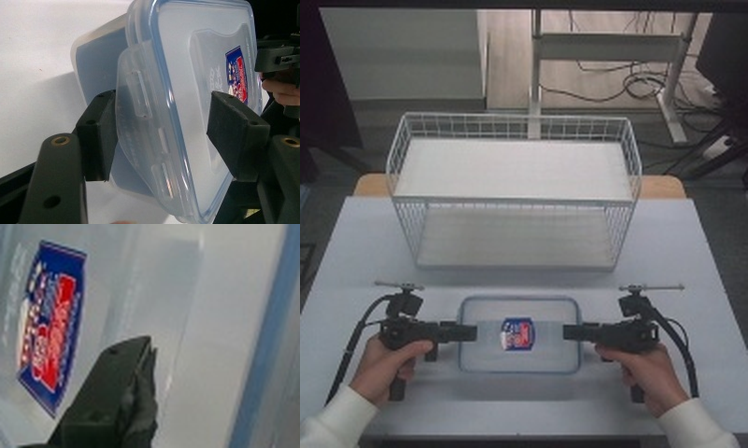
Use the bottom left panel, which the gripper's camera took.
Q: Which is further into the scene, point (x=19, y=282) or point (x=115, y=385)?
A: point (x=19, y=282)
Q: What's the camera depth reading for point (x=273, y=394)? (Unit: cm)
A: approx. 7.9 centimetres
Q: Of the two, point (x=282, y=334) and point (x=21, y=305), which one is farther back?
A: point (x=21, y=305)
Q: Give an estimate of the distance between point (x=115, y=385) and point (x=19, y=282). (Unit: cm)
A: approx. 18.4 centimetres
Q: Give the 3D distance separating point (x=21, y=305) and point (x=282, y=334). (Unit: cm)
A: approx. 18.9 centimetres
